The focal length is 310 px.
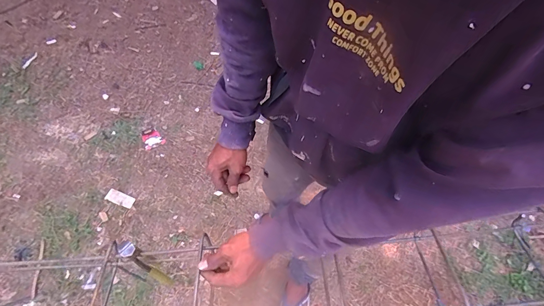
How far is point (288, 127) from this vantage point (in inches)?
22.45

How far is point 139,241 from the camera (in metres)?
1.24

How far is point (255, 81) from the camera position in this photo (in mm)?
515

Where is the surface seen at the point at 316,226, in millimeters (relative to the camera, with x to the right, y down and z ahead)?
(59, 97, 416)

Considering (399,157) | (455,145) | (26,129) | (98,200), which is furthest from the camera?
(26,129)

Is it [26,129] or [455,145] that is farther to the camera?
[26,129]

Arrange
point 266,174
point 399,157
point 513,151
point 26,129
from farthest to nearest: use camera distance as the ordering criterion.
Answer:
point 26,129, point 266,174, point 399,157, point 513,151

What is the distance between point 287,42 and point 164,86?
1.48 metres

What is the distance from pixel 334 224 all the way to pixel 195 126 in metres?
1.25

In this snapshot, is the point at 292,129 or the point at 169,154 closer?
the point at 292,129

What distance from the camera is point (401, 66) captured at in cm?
24.9

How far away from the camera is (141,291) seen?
3.798 feet

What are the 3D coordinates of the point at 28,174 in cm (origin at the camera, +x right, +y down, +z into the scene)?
(-103.7, 9.2, 133.4)

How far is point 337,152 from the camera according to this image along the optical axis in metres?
0.51

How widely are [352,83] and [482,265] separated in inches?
55.34

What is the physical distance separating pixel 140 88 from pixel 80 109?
298 mm

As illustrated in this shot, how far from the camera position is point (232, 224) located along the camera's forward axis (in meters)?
1.31

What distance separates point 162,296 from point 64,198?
1.904 ft

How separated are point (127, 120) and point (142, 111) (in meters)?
0.09

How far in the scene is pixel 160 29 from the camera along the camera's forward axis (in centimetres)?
192.0

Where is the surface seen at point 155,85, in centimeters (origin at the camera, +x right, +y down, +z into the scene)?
(-62.6, -36.5, 168.7)

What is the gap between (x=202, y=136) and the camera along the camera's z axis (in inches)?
59.77

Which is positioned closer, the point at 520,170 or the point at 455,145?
the point at 520,170
